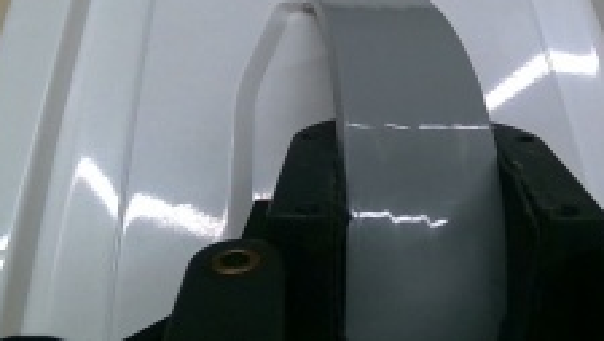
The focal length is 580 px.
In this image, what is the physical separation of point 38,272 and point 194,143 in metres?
0.054

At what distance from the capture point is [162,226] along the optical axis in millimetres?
170

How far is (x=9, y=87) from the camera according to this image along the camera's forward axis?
0.183 metres

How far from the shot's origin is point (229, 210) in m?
0.170

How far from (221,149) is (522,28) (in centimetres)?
10.7

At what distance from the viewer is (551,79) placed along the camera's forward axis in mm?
180

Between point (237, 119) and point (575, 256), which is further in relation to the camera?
point (237, 119)

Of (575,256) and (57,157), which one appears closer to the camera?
(575,256)

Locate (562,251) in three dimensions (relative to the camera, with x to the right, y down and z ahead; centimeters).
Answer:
(3.2, 1.0, 6.9)

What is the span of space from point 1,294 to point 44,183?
0.116 ft

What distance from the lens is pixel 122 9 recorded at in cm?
20.3

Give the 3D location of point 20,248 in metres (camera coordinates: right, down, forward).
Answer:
(-0.072, 0.020, 0.160)

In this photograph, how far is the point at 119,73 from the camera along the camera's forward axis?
192 mm

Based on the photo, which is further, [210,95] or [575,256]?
[210,95]

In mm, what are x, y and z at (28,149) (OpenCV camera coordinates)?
(-77, -6, 174)

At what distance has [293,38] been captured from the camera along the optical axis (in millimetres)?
192

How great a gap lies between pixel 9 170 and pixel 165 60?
0.056 m

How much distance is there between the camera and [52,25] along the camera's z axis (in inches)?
7.55

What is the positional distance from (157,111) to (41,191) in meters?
0.039

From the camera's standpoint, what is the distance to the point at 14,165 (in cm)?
17.2

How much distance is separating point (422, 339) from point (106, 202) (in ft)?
0.400
